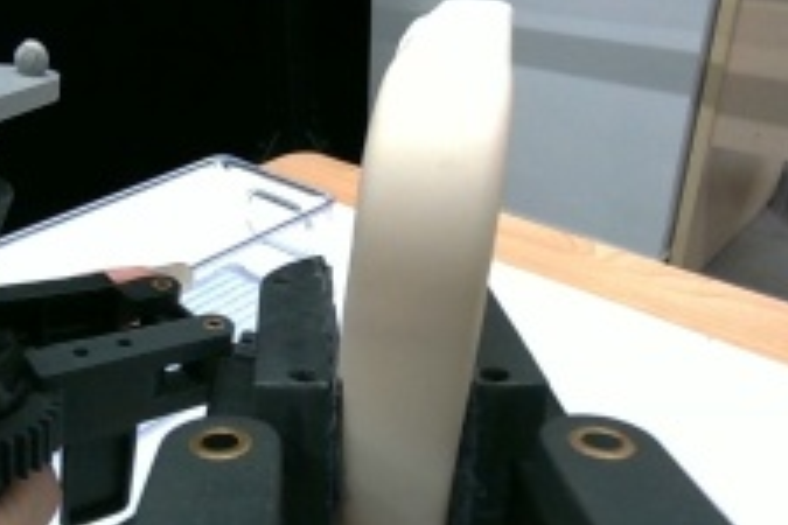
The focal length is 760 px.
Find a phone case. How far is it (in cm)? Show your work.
Location: (422, 292)
Opposite edges: (345, 339), (473, 355)
Size in the image = √((473 - 345)² + (355 - 339)²) = 129 px
Actual size ≈ 1.3 cm
Distance = focal length · actual size / size in the image = 760 · 1.3 / 129 = 7.7 cm
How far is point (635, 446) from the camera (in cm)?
7.4
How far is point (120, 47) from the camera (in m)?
1.416
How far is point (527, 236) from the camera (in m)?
0.535
